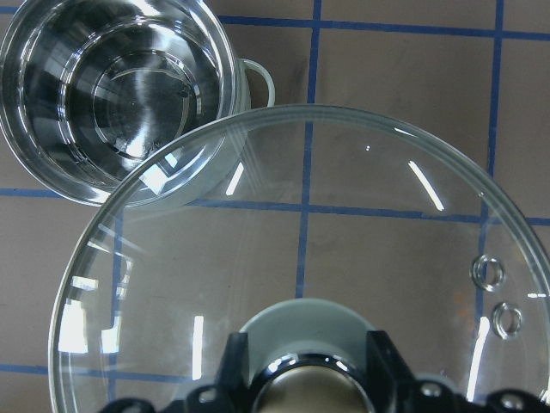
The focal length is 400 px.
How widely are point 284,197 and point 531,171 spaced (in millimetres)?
320

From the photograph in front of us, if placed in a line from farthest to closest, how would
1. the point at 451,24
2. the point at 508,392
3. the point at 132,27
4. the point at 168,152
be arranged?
1. the point at 451,24
2. the point at 132,27
3. the point at 168,152
4. the point at 508,392

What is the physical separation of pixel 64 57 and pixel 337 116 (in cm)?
37.1

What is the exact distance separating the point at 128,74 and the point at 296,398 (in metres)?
0.45

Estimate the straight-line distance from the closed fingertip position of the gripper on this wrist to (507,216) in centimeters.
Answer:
11.1

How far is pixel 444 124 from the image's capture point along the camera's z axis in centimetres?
51.1

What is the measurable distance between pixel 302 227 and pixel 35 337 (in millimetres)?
386

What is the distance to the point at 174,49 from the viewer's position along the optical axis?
46.1 cm

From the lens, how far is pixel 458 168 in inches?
7.36

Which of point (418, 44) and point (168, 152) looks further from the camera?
point (418, 44)

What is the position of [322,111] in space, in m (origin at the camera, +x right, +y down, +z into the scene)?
(0.021, -0.047, 0.201)

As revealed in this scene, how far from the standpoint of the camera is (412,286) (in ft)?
1.64

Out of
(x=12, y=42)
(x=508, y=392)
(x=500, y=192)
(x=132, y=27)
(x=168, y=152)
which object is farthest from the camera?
(x=132, y=27)

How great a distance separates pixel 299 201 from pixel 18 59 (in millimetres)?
337

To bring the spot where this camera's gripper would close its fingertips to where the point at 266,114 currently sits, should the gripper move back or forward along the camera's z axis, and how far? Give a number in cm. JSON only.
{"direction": "forward", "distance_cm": 4.5}

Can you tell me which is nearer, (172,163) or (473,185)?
(473,185)

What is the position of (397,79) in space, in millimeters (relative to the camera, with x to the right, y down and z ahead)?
(150, -160, 510)

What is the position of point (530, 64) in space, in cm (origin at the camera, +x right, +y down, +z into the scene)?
(32.1, -17.9, 50.6)

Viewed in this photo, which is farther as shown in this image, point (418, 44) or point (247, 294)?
point (418, 44)

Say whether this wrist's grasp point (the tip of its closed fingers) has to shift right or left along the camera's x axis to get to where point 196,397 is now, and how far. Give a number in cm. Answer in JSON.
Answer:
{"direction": "left", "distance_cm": 3.4}

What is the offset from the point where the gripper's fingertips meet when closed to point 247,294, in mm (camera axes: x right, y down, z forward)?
(-50, 47, 308)

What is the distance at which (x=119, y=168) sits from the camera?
47.3 cm

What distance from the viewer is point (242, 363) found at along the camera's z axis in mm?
132

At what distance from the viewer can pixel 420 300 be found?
0.50m

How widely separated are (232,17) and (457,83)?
0.986ft

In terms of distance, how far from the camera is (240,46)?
0.51 m

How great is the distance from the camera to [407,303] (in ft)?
1.64
